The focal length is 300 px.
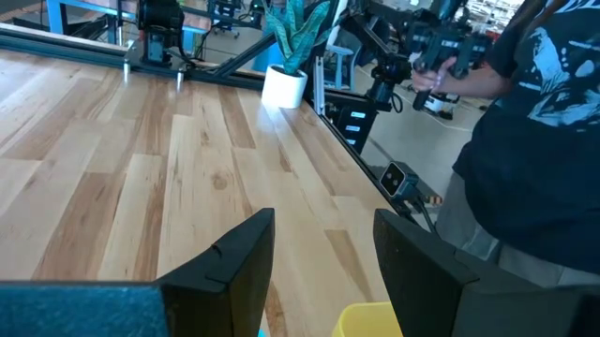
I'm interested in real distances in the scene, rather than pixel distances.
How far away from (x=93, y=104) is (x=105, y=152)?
0.499ft

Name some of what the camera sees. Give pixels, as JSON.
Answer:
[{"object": "person", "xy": [534, 140]}]

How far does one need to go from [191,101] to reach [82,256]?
0.407 m

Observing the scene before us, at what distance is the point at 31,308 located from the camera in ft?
0.113

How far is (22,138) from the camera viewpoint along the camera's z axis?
1.216 feet

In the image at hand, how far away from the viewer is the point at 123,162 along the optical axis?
0.384 m

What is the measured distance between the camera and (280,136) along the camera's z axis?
22.73 inches

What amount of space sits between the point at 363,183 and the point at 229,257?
45.3cm

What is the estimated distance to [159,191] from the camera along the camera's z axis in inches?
14.02

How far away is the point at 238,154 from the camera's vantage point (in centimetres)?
47.4

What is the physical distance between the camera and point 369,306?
21.9cm

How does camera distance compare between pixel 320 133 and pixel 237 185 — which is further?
pixel 320 133

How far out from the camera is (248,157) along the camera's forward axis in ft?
1.564

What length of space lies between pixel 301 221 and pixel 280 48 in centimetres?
44.2

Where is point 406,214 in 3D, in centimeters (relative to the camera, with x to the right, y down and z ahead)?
(15.6, 6.5, 45.2)

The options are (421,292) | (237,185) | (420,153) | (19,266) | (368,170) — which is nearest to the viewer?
(421,292)

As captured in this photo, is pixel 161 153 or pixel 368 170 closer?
pixel 161 153

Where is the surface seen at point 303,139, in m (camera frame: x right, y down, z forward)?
(0.003, -0.063, 0.593)
